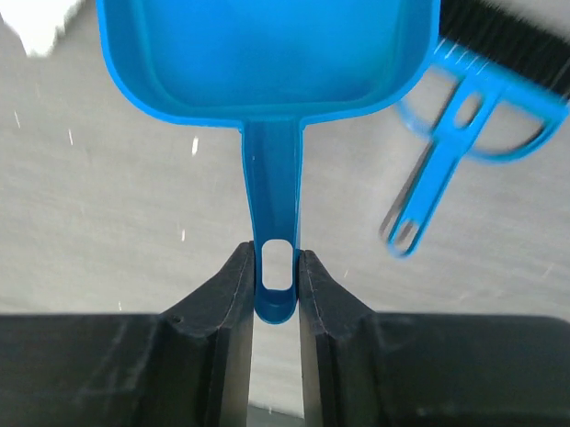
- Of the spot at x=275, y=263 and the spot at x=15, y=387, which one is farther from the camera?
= spot at x=275, y=263
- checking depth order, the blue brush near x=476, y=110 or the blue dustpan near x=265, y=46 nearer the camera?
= blue dustpan
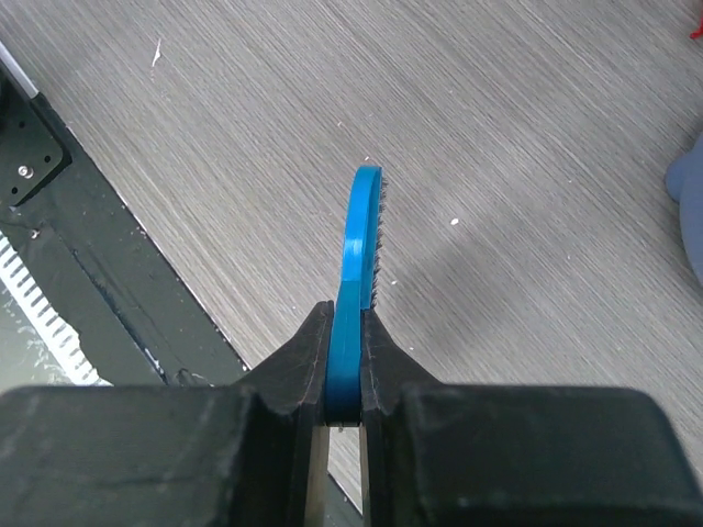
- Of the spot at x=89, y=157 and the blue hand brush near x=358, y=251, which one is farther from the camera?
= spot at x=89, y=157
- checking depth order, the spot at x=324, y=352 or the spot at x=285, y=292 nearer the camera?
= spot at x=324, y=352
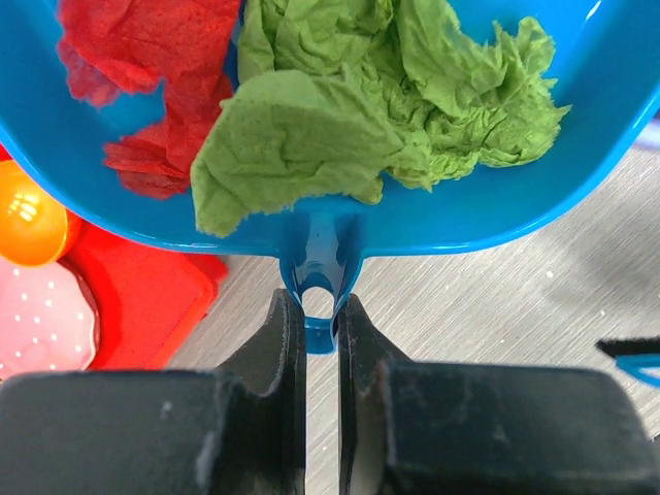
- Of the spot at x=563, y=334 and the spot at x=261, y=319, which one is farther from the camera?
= spot at x=261, y=319
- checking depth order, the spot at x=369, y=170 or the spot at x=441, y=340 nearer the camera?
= spot at x=369, y=170
